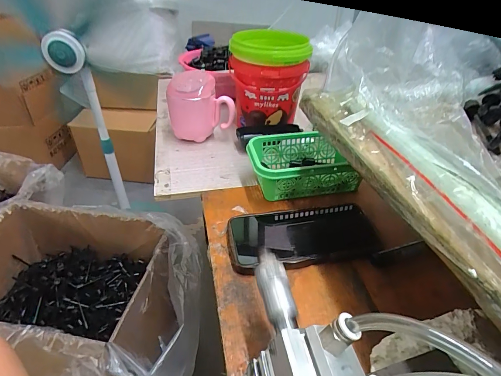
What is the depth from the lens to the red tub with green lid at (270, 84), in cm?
54.1
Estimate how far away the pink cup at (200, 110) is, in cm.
52.7
